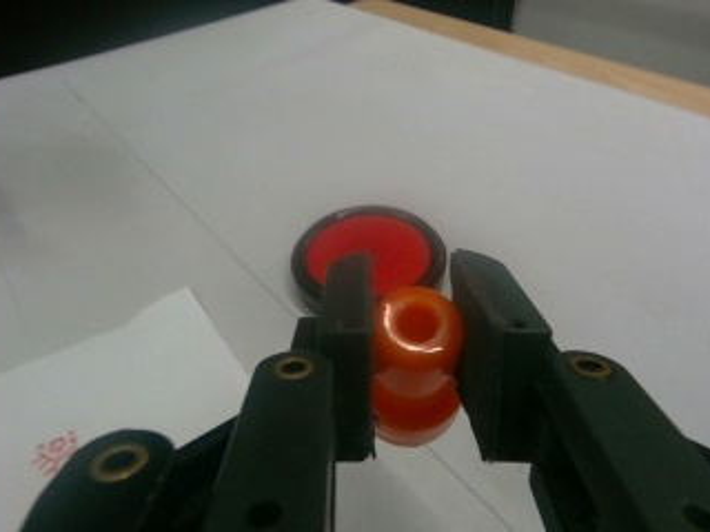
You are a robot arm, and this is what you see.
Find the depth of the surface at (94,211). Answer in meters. Roughly 0.276 meters from the viewpoint.
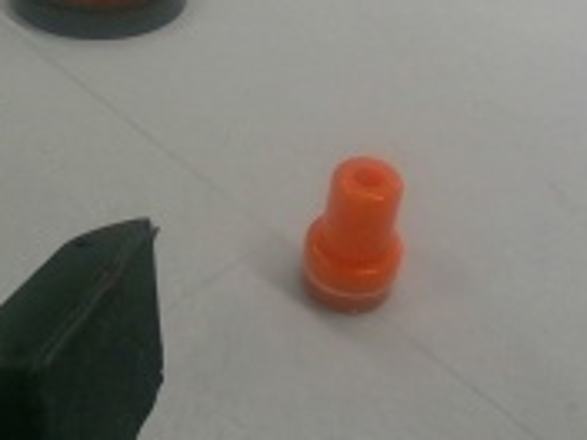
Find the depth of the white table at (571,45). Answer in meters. Roughly 0.307 meters from the viewpoint.
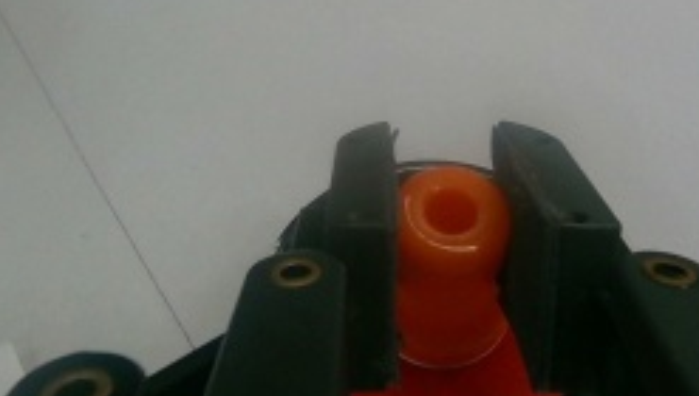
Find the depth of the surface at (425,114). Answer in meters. Roughly 0.164 meters from the viewpoint.
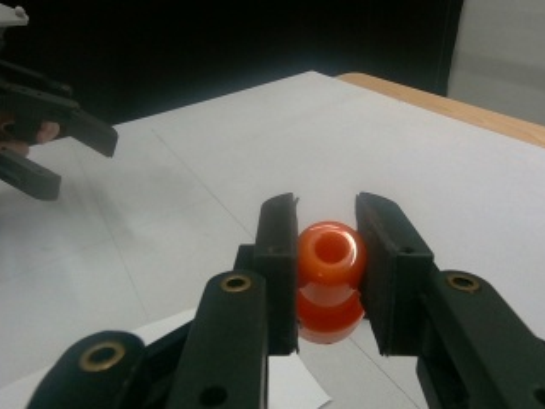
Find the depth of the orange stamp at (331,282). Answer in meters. Roughly 0.087 meters from the viewpoint.
